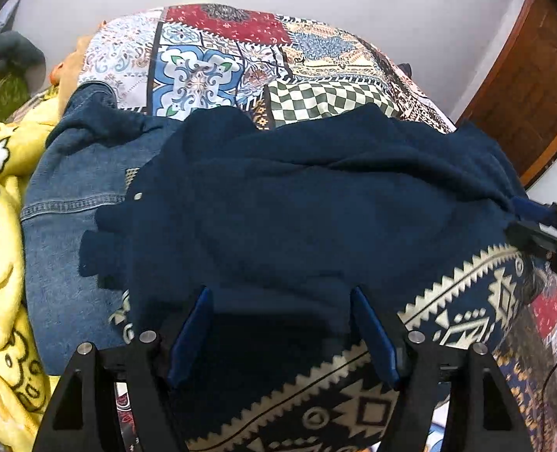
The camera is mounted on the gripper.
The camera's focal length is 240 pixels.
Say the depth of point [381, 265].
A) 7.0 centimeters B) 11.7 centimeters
B

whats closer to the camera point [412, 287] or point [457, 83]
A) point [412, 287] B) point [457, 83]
A

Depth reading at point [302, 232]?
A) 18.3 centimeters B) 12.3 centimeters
B

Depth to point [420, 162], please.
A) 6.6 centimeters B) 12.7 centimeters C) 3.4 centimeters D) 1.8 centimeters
B

